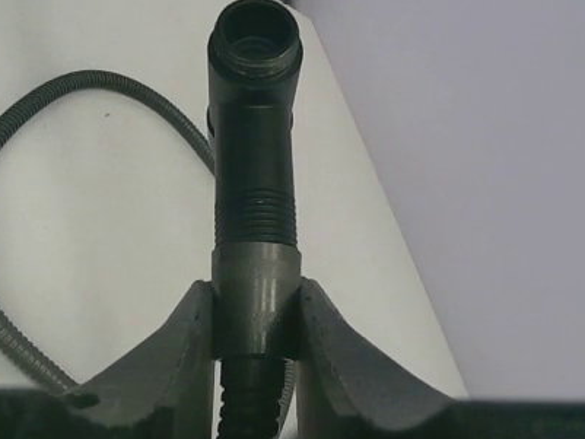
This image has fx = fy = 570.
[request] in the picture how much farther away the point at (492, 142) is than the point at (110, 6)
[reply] 17.8 cm
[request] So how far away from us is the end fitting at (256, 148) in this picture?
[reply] 13.9 cm
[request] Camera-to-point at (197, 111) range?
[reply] 53.7 cm
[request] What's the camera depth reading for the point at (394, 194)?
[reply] 77.0 cm
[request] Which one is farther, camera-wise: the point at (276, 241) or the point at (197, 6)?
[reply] the point at (197, 6)
